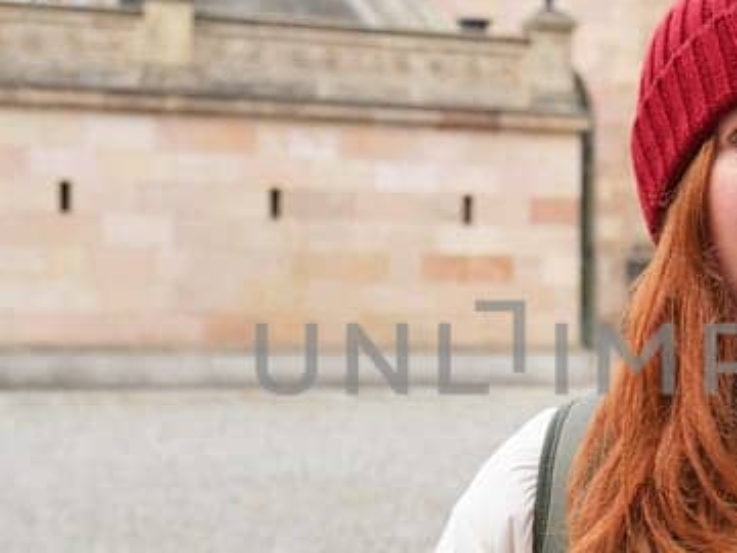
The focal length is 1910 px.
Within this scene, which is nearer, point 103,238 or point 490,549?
point 490,549

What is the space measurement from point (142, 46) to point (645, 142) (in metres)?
20.3

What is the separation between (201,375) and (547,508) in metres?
19.8

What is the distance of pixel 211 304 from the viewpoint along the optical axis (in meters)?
21.6

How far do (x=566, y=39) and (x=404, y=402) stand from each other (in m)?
5.69

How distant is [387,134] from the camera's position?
2201 cm

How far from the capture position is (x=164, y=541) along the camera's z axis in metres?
9.80

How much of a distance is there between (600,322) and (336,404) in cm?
511

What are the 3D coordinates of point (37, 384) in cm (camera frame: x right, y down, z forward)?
(-340, 115, 2110)

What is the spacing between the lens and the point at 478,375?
2145 centimetres

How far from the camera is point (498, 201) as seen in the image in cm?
2225

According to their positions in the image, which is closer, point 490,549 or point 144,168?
point 490,549

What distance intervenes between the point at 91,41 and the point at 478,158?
14.4 feet

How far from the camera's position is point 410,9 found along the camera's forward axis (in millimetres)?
25704

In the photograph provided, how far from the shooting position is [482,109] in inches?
873

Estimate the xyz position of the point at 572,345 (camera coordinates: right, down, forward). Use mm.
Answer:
(2400, 803, 22377)

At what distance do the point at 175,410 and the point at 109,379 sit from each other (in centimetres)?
315

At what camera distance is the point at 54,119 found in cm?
2155

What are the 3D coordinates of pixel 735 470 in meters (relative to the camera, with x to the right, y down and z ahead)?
(0.30, 0.16, 1.55)

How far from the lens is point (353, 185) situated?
2193cm
